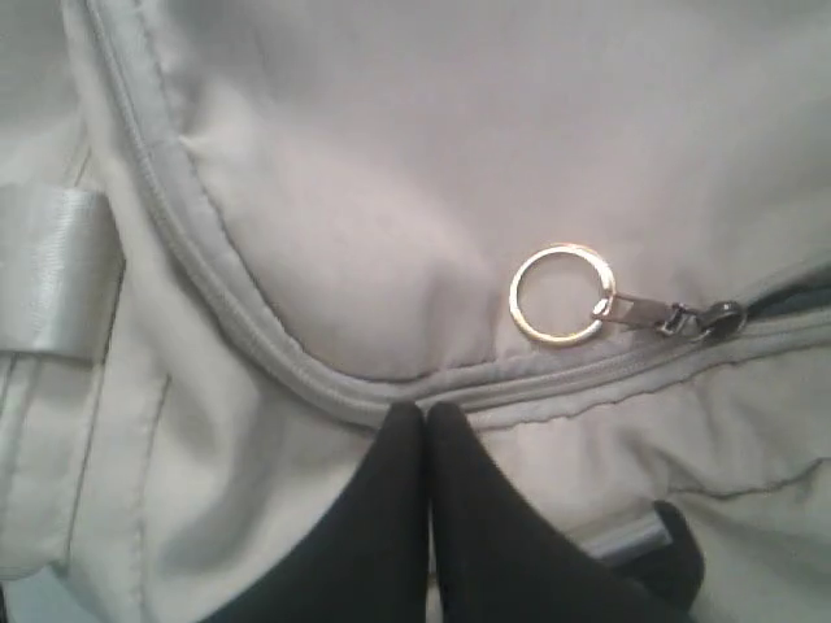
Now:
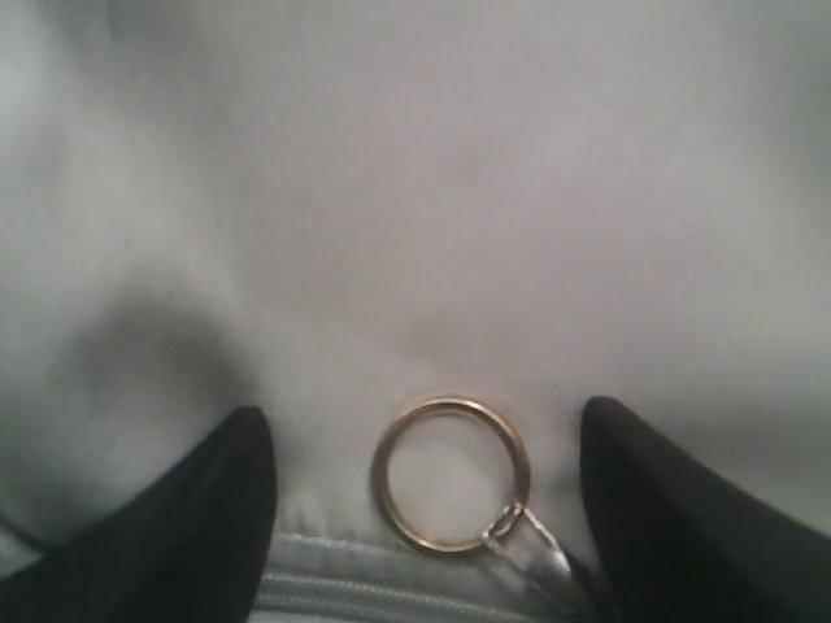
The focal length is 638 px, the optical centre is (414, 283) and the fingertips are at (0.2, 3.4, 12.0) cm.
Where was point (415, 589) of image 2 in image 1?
[564, 368]
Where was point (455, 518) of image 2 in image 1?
[572, 318]
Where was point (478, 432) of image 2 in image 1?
[569, 265]
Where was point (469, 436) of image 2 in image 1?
[564, 270]
